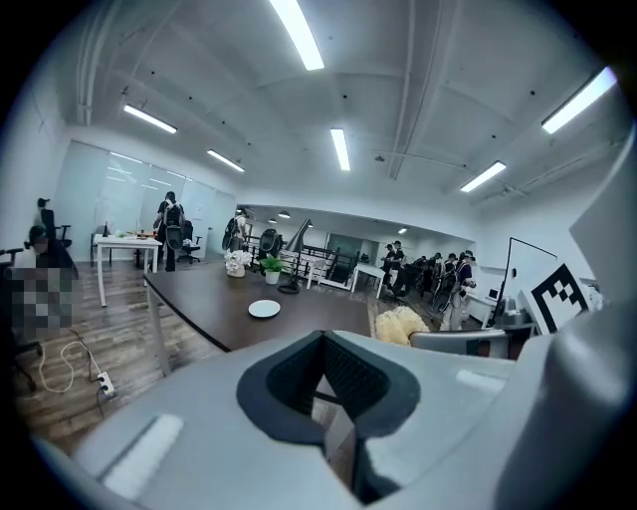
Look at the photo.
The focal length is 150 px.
Prompt: Find the depth of the plate seen at (x=264, y=310).
Response: 2.0 ft

Prompt: Estimate how far from the lens point (x=407, y=184) is.
Response: 11.4 ft

Prompt: Would you say point (x=207, y=258) lies more than 8 ft from where the camera is?
Response: yes

Prompt: Which of the two, point (x=222, y=157) or point (x=436, y=246), is further from the camera?
Response: point (x=436, y=246)

